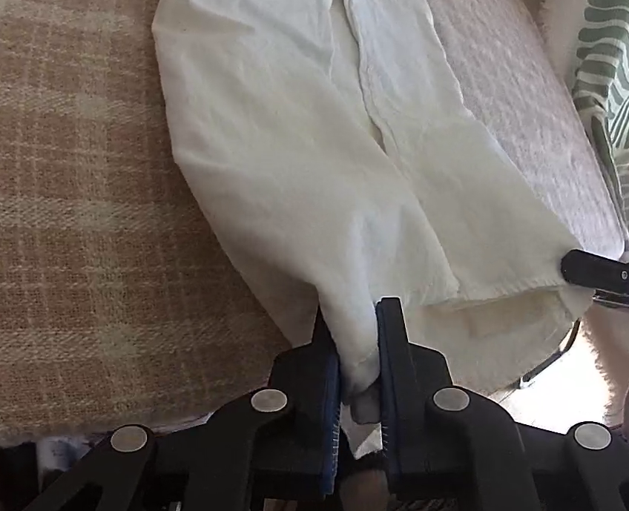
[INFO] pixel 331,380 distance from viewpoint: 9.1 centimetres
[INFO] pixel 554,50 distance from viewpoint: 79.7 centimetres
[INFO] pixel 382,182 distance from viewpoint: 17.4 centimetres
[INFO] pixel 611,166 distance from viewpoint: 76.2 centimetres
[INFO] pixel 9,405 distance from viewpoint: 9.9 centimetres
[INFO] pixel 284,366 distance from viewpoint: 9.7 centimetres
